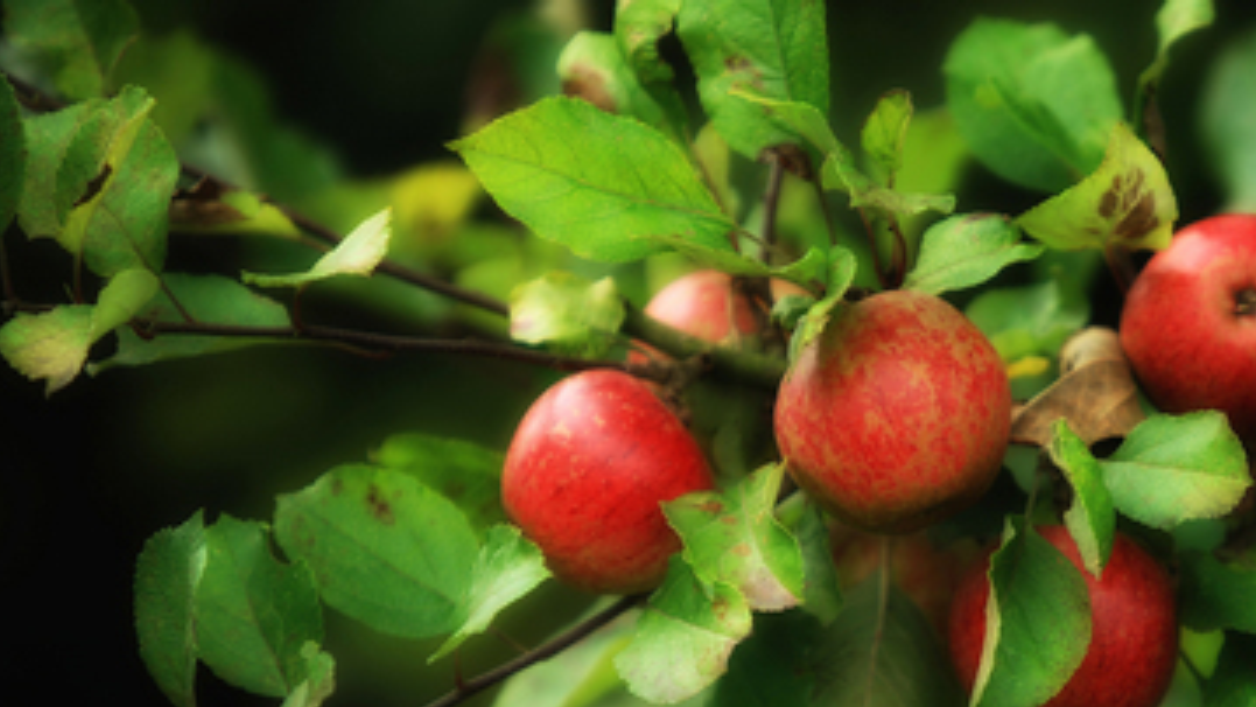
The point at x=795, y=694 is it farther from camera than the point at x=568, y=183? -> Yes
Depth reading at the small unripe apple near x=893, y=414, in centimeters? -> Roughly 41.8 centimetres
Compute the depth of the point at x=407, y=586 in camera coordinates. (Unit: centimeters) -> Roughly 46.3 centimetres
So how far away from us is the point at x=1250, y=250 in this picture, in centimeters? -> Roughly 47.8 centimetres
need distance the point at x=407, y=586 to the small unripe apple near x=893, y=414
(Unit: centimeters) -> Roughly 13.9 centimetres
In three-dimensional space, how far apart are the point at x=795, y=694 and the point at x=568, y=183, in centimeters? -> Roughly 15.3 centimetres
